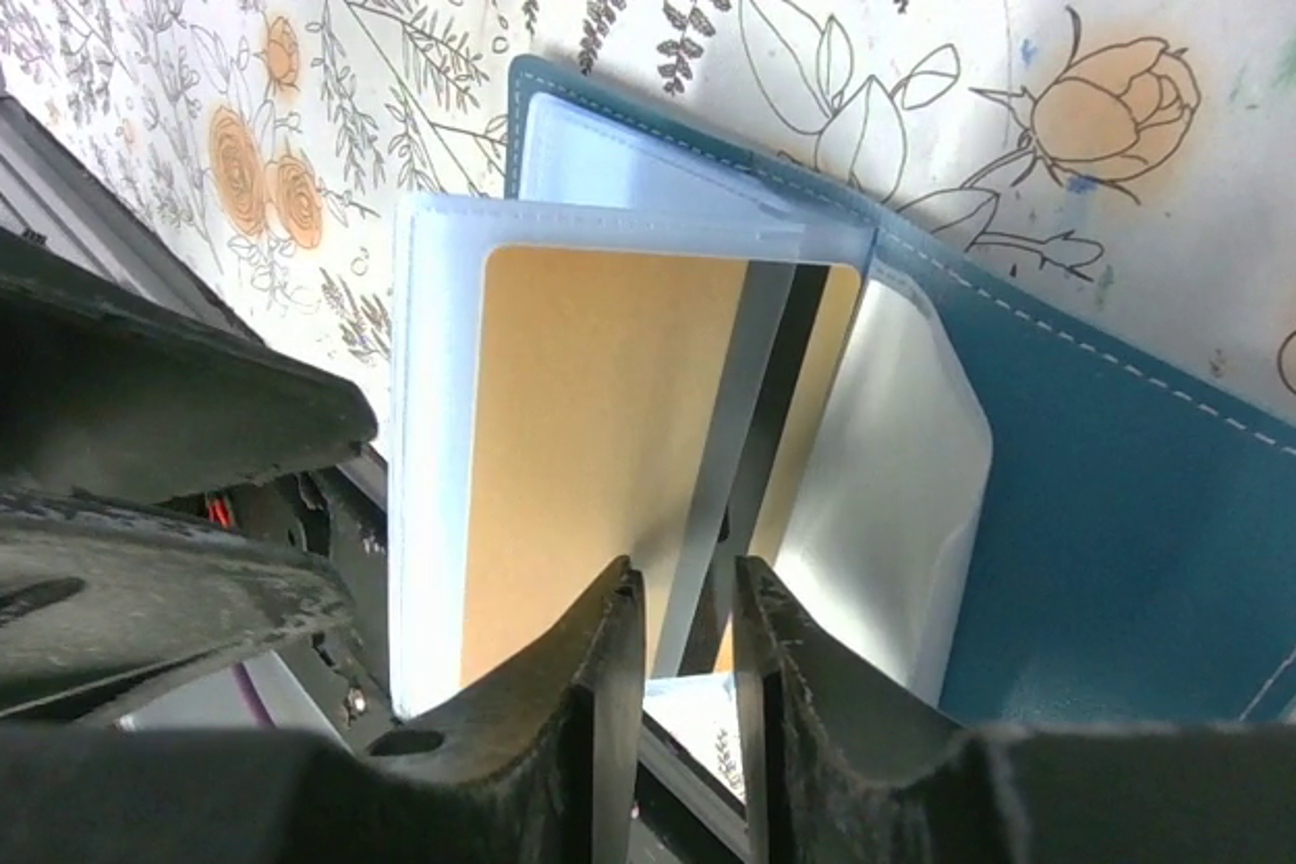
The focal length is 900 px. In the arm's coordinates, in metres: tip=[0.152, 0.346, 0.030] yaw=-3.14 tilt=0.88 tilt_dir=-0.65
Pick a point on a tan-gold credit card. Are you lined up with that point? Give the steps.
Tan-gold credit card: pixel (608, 322)
Spot straight below the gripper: (709, 565)
Offset right in the image: about -0.002 m
Offset up in the image: about 0.045 m
Image right, in the arm's axes = (cos(yaw), sin(yaw)) = (cos(-3.14), sin(-3.14)) = (-1.000, -0.002)
Image up, in the arm's axes = (-sin(yaw), cos(yaw)) = (0.002, -1.000)
Move = offset right * image right + offset up * image up = -0.002 * (-1.000, -0.002) + 0.045 * (0.002, -1.000) = (0.002, -0.045) m
New position = tip + move = (0.152, 0.346) + (0.002, -0.045) = (0.154, 0.301) m
Length of the move = sqrt(0.002^2 + (-0.045)^2) = 0.045 m
Lined up (within 0.02 m)? 0.045 >= 0.02, so no
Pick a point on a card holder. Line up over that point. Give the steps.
Card holder: pixel (1193, 543)
Spot straight below the gripper: (709, 565)
Offset right in the image: about 0.067 m
Offset up in the image: about 0.021 m
Image right, in the arm's axes = (cos(yaw), sin(yaw)) = (cos(-3.14), sin(-3.14)) = (-1.000, -0.002)
Image up, in the arm's axes = (-sin(yaw), cos(yaw)) = (0.002, -1.000)
Move = offset right * image right + offset up * image up = 0.067 * (-1.000, -0.002) + 0.021 * (0.002, -1.000) = (-0.067, -0.021) m
New position = tip + move = (0.152, 0.346) + (-0.067, -0.021) = (0.085, 0.325) m
Length of the move = sqrt((-0.067)^2 + (-0.021)^2) = 0.070 m
Lined up to begin with (within 0.02 m)? 0.070 >= 0.02, so no
